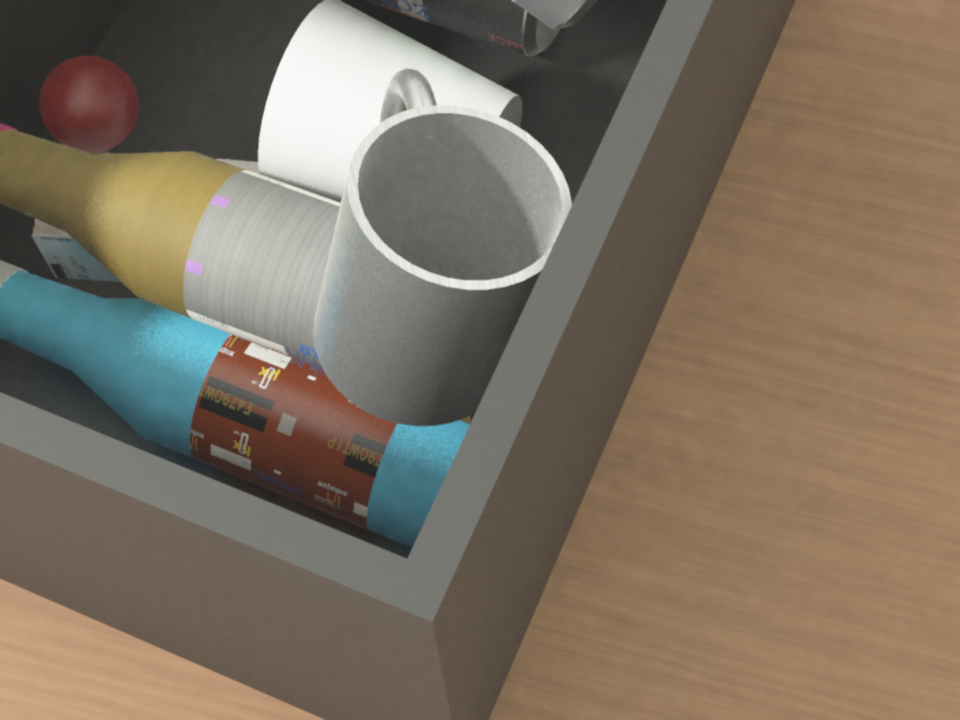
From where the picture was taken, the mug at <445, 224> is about 546 mm away.
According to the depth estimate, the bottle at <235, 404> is 610 mm from the camera.
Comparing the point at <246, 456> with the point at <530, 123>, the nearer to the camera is the point at <246, 456>.
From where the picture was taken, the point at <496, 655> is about 566 mm away.
